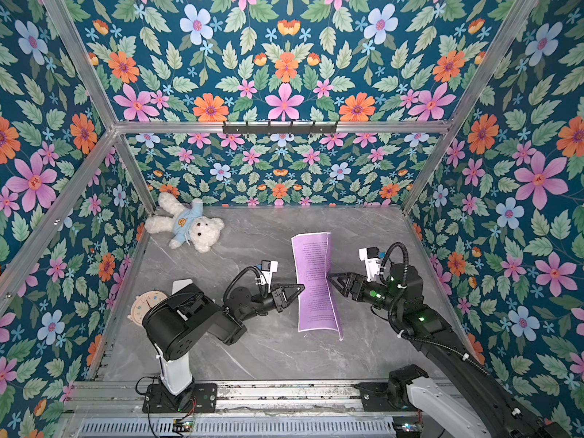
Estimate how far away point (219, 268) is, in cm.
104.1
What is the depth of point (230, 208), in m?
1.24
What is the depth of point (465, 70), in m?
0.82
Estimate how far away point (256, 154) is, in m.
1.05
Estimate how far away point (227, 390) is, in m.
0.77
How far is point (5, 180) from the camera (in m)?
0.59
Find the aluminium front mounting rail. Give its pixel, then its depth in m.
(96, 400), 0.763 m
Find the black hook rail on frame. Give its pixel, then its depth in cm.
(247, 129), 93.0 cm
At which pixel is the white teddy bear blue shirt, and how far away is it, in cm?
(187, 223), 105.1 cm
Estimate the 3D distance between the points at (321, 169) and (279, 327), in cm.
64.9
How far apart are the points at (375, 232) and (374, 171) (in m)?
0.26
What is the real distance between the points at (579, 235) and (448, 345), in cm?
40.0
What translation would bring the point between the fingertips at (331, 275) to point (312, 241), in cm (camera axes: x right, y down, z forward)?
-4.3, -9.2, 6.0
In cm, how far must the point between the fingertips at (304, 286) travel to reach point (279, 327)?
20.0
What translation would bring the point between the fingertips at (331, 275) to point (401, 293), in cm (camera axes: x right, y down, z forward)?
10.5, 1.0, -18.5
